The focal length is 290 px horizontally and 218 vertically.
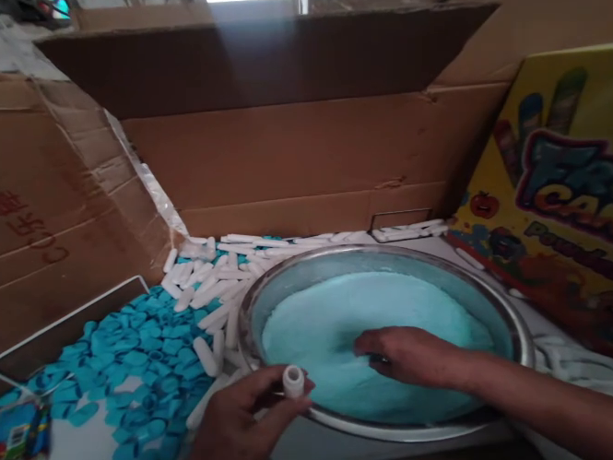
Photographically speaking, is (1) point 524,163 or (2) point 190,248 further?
(2) point 190,248

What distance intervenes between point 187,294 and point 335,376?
1.033ft

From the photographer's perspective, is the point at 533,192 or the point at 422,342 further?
the point at 533,192

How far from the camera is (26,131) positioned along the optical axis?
341 millimetres

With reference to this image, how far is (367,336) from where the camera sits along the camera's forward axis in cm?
33.3

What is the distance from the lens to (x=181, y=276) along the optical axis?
566 mm

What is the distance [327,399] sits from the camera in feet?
1.115

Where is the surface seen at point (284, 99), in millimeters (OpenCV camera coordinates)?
(-135, -987, 1677)

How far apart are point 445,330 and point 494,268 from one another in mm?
264

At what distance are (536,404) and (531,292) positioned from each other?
14.53 inches

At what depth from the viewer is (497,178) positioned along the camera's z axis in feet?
1.810

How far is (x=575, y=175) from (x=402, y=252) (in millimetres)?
272

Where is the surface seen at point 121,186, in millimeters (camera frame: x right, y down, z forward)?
(-340, -106, 511)

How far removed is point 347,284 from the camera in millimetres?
538

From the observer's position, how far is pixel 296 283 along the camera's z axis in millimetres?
538

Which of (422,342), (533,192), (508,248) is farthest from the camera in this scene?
(508,248)

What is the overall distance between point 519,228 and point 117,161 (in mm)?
733

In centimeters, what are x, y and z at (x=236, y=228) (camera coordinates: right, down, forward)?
(-16.5, -0.5, 67.0)

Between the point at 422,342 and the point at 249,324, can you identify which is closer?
the point at 422,342

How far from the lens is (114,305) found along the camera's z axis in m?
0.491

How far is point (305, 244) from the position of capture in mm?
693

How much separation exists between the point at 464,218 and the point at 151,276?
67.4cm

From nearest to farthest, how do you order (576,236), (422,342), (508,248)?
(422,342) → (576,236) → (508,248)
